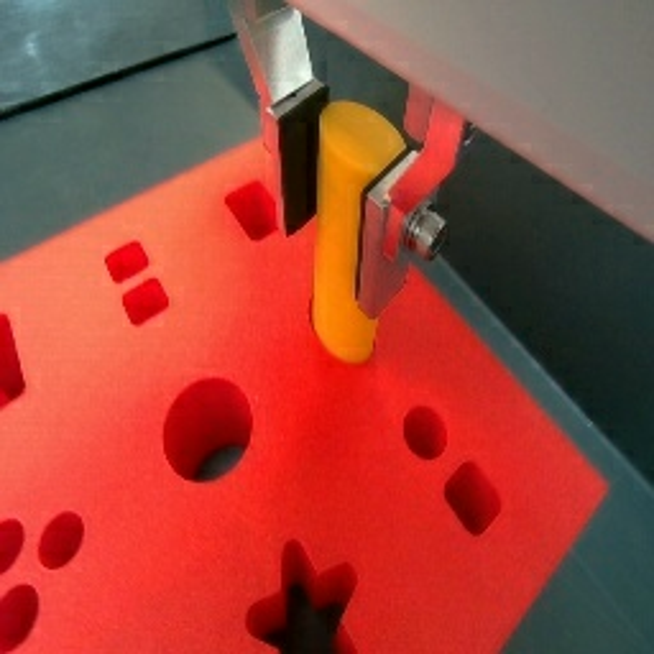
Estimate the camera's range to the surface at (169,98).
approximately 36.7 centimetres

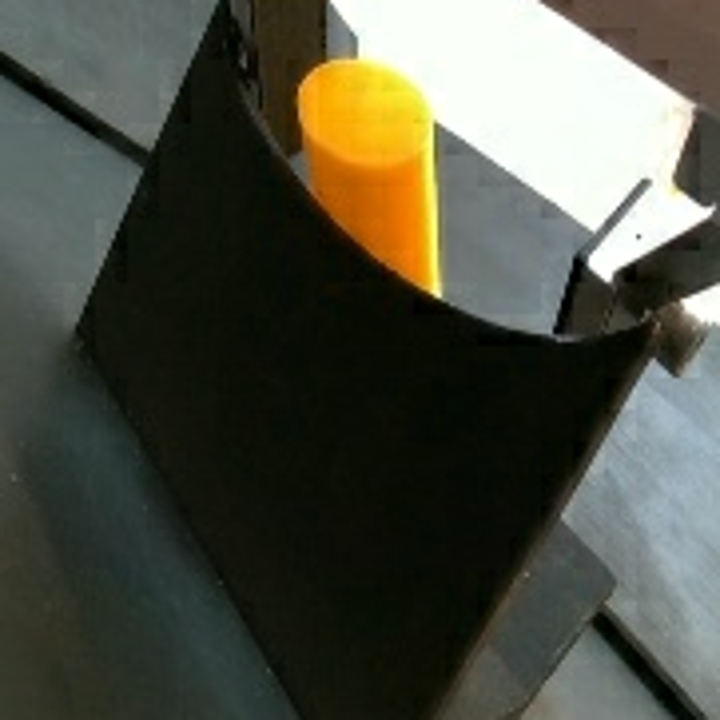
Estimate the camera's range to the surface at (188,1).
approximately 42.6 centimetres

